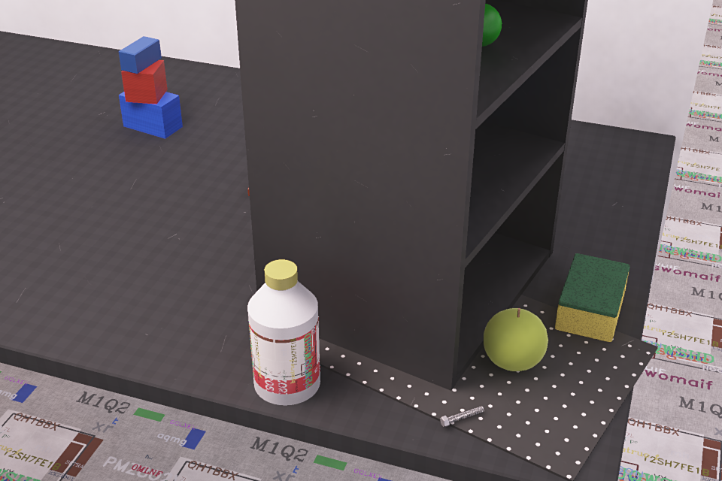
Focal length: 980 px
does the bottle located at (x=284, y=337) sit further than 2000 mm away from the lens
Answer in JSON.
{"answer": false}

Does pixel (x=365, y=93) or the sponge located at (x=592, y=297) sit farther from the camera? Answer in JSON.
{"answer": "sponge located at (x=592, y=297)"}

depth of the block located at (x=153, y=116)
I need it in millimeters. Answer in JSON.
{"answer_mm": 1381}

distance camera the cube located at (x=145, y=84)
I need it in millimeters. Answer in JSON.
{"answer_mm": 1354}

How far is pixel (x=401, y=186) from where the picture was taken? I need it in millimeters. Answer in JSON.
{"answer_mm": 872}

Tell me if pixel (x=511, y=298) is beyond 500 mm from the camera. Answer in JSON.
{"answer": true}

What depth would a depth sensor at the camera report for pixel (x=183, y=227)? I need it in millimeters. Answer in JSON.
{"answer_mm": 1210}

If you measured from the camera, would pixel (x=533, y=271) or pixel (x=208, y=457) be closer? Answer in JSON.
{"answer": "pixel (x=533, y=271)"}

